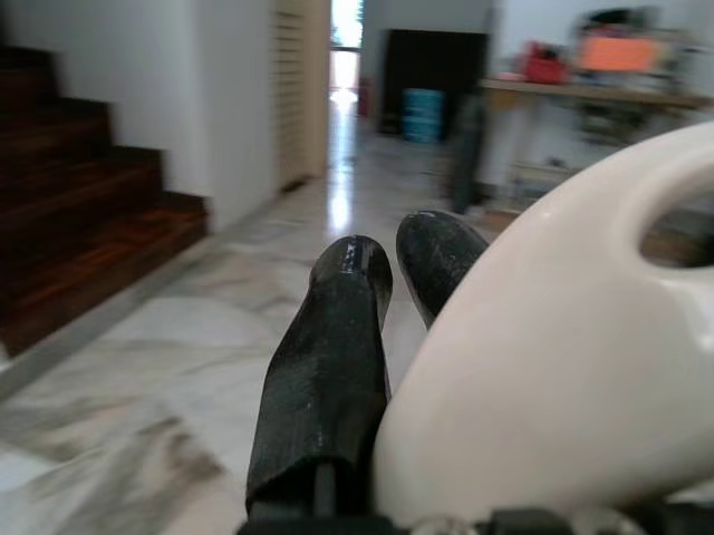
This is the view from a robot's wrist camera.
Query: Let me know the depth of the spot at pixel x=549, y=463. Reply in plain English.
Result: The spot at pixel x=549, y=463 has a depth from the camera of 7 centimeters.
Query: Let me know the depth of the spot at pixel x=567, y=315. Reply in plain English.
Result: The spot at pixel x=567, y=315 has a depth from the camera of 7 centimeters.
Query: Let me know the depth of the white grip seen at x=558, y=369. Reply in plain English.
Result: The white grip seen at x=558, y=369 has a depth from the camera of 7 centimeters.
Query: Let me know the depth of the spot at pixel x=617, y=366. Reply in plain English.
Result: The spot at pixel x=617, y=366 has a depth from the camera of 7 centimeters.
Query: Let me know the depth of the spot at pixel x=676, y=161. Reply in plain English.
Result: The spot at pixel x=676, y=161 has a depth from the camera of 9 centimeters.
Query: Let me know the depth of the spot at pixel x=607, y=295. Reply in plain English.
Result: The spot at pixel x=607, y=295 has a depth from the camera of 7 centimeters.
